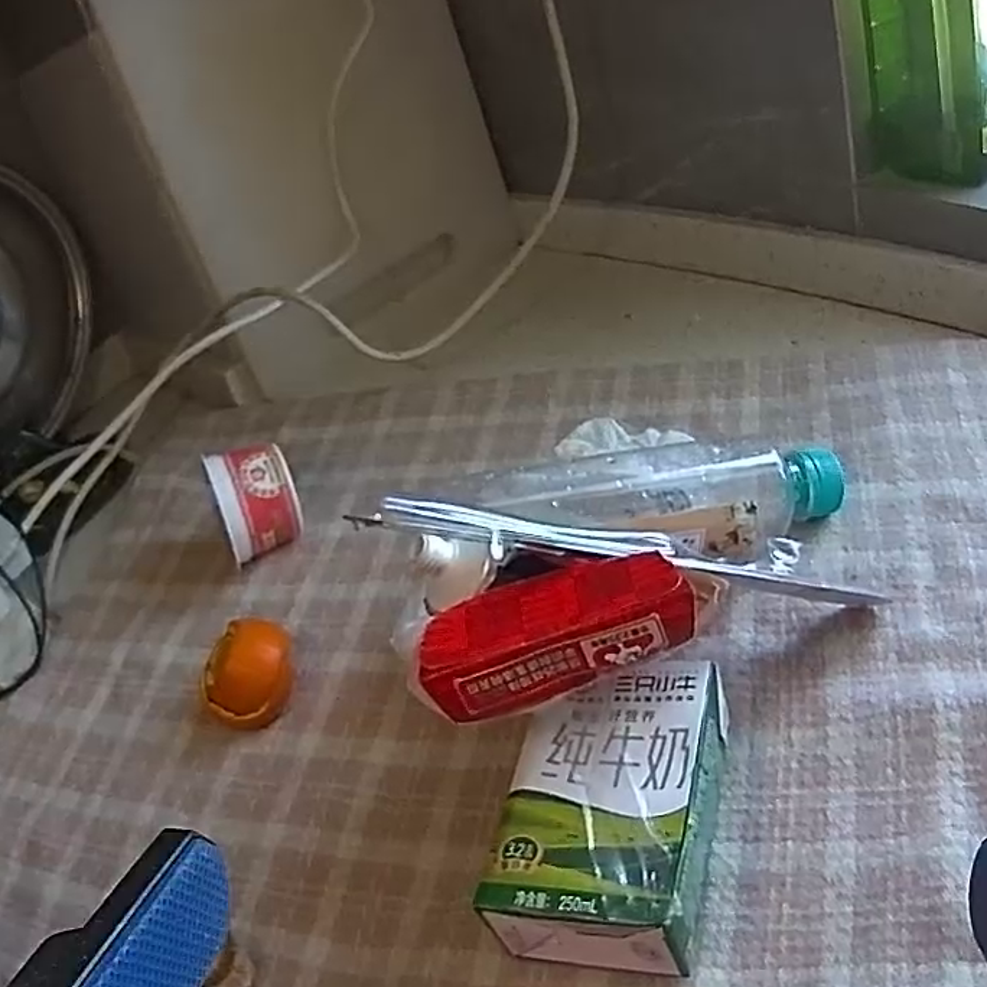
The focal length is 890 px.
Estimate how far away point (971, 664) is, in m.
0.334
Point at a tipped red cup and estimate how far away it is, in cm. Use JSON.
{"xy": [253, 498], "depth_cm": 45.7}
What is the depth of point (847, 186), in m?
0.536
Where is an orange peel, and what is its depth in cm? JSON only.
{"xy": [248, 670], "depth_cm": 38.5}
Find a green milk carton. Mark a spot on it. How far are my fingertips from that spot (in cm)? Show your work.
Where the fingertips would meet: at (614, 823), depth ≈ 12.9 cm
Green milk carton: at (612, 816), depth ≈ 27.6 cm
Forward = object depth - fingertip depth = 27.6 - 12.9 = 14.7 cm
Right of the fingertips ≈ 0.1 cm
Down from the fingertips ≈ 3.9 cm
Total distance = √(forward² + right² + down²) = √(14.7² + 0.1² + 3.9²) = 15.2 cm
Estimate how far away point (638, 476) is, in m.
0.376
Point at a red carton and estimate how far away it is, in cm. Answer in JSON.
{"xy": [566, 635], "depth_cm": 25.3}
